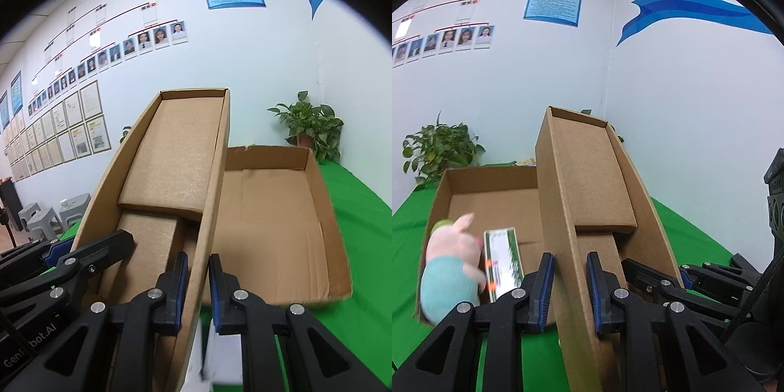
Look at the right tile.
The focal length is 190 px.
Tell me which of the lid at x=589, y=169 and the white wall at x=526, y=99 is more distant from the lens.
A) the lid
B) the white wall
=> B) the white wall
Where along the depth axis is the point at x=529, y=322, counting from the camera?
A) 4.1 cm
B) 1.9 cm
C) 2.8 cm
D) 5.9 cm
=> D) 5.9 cm
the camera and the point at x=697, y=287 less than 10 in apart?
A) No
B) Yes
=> B) Yes
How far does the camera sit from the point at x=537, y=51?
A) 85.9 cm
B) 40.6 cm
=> A) 85.9 cm
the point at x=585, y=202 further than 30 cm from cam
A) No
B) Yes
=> A) No
